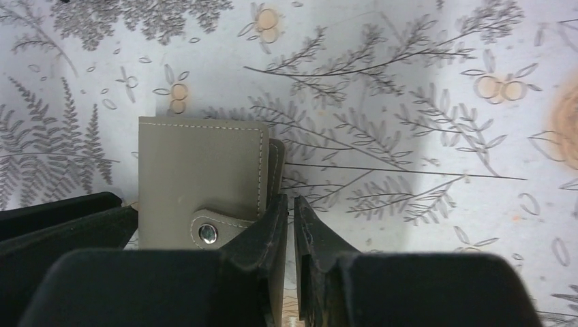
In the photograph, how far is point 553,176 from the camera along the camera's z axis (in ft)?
0.404

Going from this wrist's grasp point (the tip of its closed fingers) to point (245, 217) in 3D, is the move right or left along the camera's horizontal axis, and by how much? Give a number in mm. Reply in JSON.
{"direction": "left", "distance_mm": 21}

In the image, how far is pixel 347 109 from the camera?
5.51 inches

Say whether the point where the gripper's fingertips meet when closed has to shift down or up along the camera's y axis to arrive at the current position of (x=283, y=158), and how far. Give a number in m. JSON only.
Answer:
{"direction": "up", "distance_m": 0.023}

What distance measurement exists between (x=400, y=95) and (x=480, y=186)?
0.054 m

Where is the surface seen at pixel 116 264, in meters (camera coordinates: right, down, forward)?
(-0.020, 0.011, 0.033)

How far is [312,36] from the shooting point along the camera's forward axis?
0.457ft

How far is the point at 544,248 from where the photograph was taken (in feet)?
0.419

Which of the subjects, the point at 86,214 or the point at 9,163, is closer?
the point at 86,214

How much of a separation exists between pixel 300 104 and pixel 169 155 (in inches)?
2.69

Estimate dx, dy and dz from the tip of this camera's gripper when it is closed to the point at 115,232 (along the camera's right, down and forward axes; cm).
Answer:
(-9.0, 1.6, 0.1)

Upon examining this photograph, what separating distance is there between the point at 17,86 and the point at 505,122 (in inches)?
10.90

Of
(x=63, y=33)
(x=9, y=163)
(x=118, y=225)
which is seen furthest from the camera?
(x=9, y=163)

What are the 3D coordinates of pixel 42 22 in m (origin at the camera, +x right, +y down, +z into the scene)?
(-0.150, -0.087, 0.176)

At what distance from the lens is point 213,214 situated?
0.135 m

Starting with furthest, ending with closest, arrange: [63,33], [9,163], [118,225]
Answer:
1. [9,163]
2. [63,33]
3. [118,225]

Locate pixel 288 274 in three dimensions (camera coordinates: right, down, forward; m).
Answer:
(-0.002, 0.057, 0.157)

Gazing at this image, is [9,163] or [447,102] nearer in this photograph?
[447,102]

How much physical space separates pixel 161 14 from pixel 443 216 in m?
0.176

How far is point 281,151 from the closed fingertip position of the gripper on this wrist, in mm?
26

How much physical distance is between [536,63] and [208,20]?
150mm

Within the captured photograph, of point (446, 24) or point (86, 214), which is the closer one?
point (446, 24)

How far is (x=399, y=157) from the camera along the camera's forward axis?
137 mm

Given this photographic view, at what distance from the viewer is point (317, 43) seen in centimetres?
13.9

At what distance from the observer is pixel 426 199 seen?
137mm

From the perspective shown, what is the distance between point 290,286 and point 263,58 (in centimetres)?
12.0

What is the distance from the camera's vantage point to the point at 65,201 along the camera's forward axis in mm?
156
